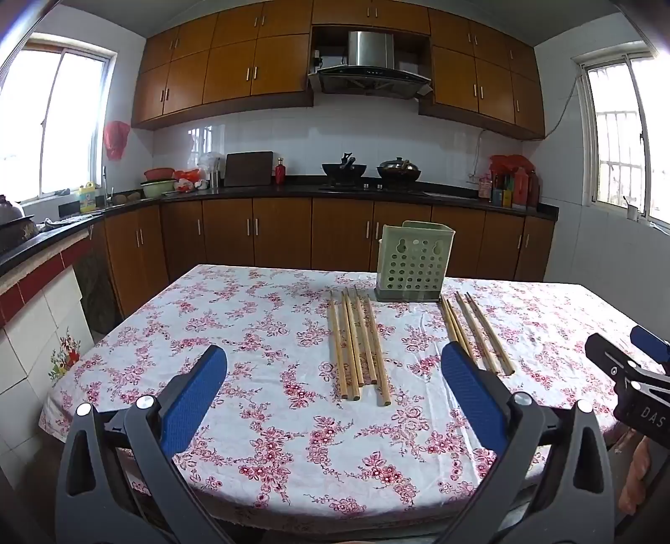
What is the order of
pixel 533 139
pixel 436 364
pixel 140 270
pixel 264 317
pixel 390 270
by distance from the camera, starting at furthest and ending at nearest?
pixel 533 139
pixel 140 270
pixel 390 270
pixel 264 317
pixel 436 364

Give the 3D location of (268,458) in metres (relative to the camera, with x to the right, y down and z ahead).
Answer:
(-0.058, 0.163, 0.178)

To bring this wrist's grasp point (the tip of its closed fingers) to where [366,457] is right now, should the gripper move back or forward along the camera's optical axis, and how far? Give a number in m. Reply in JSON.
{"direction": "forward", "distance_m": 0.055}

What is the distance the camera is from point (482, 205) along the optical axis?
1.55 m

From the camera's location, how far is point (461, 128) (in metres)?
1.86

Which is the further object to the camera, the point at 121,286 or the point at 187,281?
the point at 121,286

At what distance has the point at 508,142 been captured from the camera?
185.2cm

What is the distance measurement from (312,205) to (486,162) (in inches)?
66.93

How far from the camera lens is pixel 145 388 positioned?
22.2 centimetres

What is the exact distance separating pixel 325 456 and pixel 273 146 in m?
2.23

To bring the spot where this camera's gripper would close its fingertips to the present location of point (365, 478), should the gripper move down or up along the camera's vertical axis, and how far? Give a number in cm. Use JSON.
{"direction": "down", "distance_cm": 13.8}

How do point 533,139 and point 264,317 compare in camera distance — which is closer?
point 264,317

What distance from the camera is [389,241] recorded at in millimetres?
439

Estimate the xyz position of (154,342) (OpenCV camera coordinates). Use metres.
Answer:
(-0.267, 0.105, 0.305)

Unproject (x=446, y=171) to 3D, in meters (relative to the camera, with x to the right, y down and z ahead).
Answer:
(0.987, -0.885, 2.002)

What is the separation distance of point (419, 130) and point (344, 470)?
232.1cm

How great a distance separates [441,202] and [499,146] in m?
1.20

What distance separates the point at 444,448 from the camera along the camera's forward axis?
0.613 feet

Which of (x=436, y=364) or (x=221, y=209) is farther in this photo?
(x=221, y=209)

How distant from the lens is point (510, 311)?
0.45 meters

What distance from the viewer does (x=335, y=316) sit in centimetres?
42.0

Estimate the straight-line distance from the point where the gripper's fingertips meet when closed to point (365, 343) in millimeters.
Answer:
236

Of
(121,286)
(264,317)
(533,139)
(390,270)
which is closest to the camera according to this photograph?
(264,317)

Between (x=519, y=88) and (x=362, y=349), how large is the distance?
8.141 feet

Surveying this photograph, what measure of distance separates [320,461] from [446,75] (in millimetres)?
2217

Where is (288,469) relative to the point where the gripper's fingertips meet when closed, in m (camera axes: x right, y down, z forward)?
(-0.039, 0.133, 0.039)

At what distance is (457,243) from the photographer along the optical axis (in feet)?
5.36
